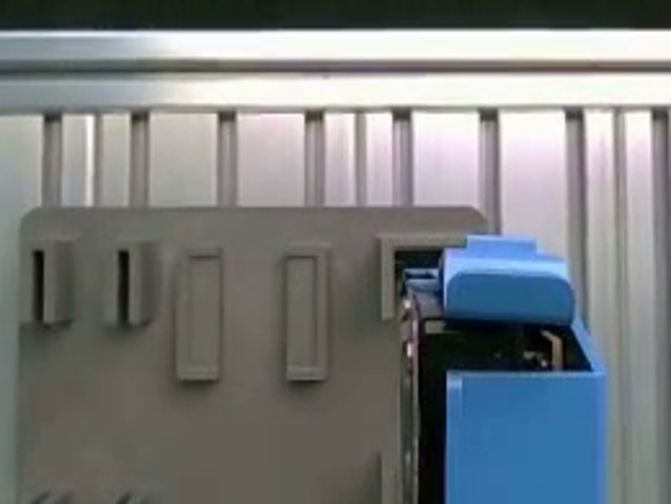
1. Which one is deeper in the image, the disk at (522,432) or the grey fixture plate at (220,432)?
Looks like the grey fixture plate.
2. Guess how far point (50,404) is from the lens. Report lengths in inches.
Roughly 18.2 inches.
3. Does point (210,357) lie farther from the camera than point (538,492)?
Yes
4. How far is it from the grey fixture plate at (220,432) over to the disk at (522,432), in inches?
I get 13.7 inches.
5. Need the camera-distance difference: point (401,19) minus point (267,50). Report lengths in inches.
It's 31.0 inches deeper.
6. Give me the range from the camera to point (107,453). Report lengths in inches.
About 18.1 inches.
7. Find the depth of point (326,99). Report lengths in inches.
About 18.2 inches.
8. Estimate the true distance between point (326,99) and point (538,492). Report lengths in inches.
About 14.0 inches.
